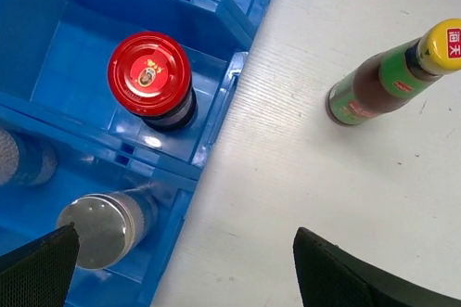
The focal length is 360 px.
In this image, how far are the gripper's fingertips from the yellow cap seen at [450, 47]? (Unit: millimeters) Around 212 millimeters to the yellow cap seen at [450, 47].
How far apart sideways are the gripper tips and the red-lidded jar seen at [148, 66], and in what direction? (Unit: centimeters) 3.5 centimeters left, more or less.
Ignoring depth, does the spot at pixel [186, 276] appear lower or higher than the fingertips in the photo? The spot at pixel [186, 276] is lower in the photo.
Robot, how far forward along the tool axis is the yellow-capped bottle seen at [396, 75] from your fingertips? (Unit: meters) 0.160 meters from the fingertips.
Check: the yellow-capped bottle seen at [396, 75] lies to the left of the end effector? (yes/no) No
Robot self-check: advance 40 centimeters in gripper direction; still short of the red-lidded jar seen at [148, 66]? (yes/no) No
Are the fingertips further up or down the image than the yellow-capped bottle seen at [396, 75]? In the image, the fingertips appear further down.
